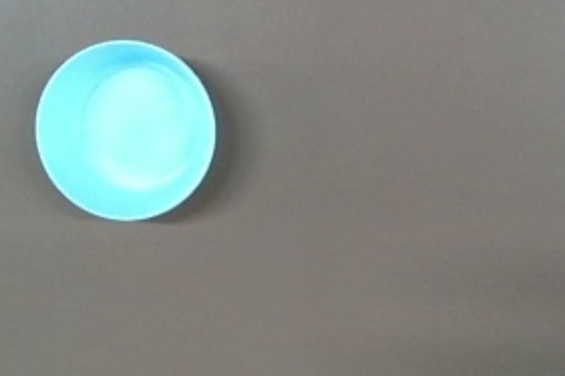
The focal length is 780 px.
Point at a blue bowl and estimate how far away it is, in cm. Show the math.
Position in the image: (125, 125)
Edge pixels: (125, 41), (125, 220)
Size in pixels = 220 - 41 = 179 px
Real size ≈ 12.2 cm
Distance = focal length * real size / size in pixels = 780 * 12.2 / 179 = 53.2 cm
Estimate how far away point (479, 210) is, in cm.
56.2
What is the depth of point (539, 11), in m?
0.549
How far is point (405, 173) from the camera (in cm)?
56.0
